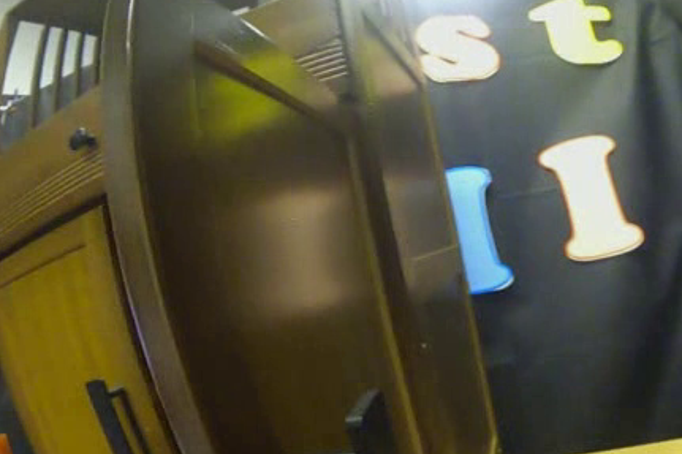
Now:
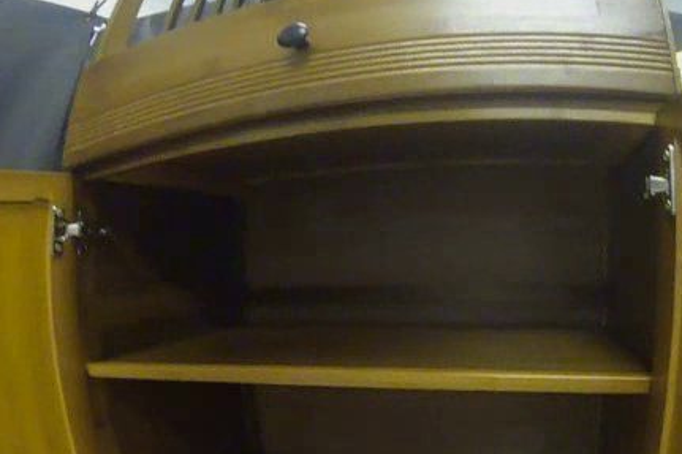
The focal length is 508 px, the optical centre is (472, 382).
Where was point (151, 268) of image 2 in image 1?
hidden
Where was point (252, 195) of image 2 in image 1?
hidden
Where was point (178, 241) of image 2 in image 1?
hidden
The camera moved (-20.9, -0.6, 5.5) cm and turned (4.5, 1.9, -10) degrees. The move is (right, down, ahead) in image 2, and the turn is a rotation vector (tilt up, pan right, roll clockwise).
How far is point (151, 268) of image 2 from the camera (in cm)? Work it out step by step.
Same point in image 1: hidden, so can't triangulate
Depth by eye ≈ 51.7 cm
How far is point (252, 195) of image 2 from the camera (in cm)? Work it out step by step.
Same point in image 1: hidden, so can't triangulate
Depth by eye ≈ 70.0 cm
